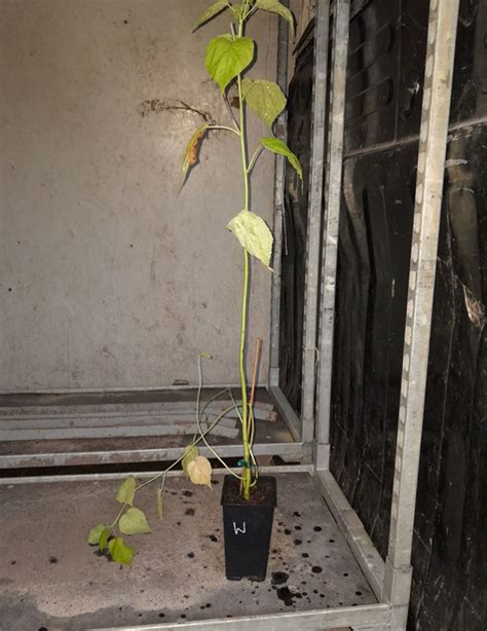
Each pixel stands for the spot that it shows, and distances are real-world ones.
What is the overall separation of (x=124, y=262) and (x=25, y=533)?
150 cm

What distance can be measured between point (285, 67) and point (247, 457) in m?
1.90

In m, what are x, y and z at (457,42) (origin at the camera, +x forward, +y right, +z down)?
(1.02, 0.39, -0.50)

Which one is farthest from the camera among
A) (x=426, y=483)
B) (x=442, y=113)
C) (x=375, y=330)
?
(x=375, y=330)

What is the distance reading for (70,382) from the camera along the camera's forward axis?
281cm

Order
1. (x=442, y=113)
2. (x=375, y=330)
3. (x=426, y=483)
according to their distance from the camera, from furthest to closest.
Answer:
(x=375, y=330) > (x=426, y=483) > (x=442, y=113)

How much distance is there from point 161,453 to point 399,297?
39.8 inches

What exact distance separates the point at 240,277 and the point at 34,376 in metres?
1.15

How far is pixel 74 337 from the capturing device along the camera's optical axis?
277 centimetres

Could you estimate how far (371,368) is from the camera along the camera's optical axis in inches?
58.5

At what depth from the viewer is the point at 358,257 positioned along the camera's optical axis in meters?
1.59

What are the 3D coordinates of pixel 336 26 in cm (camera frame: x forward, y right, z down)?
(152, 26, -79)

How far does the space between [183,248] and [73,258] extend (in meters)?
0.53

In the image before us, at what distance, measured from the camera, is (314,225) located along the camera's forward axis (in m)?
1.78

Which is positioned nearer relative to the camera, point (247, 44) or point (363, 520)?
point (247, 44)

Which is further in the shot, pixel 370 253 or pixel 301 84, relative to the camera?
pixel 301 84

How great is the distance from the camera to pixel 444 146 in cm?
97

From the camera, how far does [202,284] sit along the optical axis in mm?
2779

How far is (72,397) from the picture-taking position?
2.71 meters

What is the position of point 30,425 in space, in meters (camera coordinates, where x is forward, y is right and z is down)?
(2.26, -0.87, 0.45)

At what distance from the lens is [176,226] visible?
2711 millimetres

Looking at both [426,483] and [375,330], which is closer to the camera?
[426,483]

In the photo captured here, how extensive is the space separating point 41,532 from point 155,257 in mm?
1517
